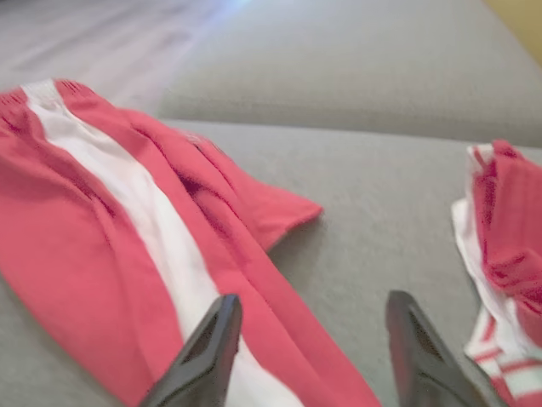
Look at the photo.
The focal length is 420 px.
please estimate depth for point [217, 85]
About 56.6 cm
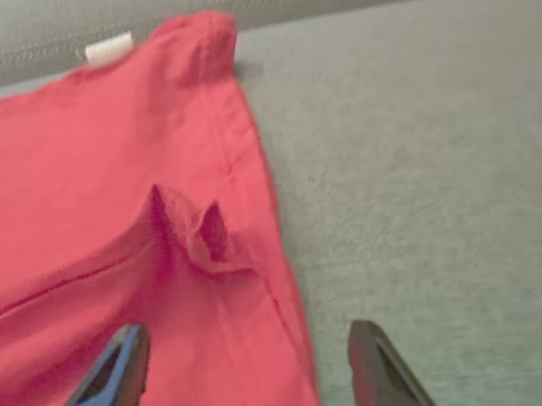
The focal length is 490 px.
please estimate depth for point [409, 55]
About 25.7 cm
